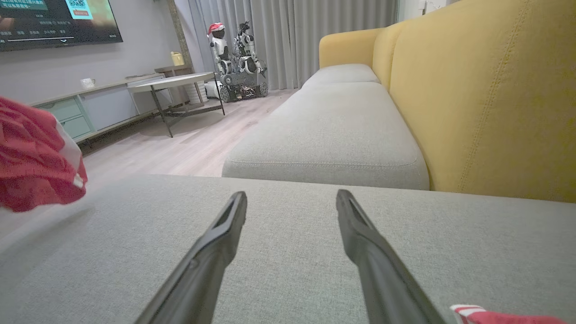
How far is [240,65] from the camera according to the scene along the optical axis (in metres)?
3.187

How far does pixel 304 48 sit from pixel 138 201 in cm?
354.5

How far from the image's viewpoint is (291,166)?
1.878 feet

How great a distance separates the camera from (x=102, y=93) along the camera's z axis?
1.929 m

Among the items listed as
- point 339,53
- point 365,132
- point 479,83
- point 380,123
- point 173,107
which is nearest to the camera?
point 479,83

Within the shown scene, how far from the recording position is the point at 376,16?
2.881 m

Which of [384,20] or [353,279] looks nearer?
[353,279]

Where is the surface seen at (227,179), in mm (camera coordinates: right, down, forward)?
(-133, -2, 481)

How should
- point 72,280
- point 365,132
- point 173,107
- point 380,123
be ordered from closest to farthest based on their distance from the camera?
point 72,280
point 365,132
point 380,123
point 173,107

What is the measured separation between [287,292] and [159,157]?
1715mm

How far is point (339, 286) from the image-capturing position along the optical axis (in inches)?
8.51

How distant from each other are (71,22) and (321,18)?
9.214 feet

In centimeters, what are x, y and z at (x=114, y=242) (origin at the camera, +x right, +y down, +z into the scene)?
(-25.2, 9.1, 31.6)

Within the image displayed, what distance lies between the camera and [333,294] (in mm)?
210

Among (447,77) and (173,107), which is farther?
(173,107)

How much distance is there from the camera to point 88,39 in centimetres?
197.6

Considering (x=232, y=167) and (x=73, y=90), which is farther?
(x=73, y=90)

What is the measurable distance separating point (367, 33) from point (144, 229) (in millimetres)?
2761

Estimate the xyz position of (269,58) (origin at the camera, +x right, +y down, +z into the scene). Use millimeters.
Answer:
(-289, -1911, 3454)

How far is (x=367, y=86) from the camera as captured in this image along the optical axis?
3.983ft

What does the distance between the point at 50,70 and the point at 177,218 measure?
8.316 feet

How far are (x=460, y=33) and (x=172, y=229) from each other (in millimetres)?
668

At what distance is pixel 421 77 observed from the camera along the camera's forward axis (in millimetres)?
678
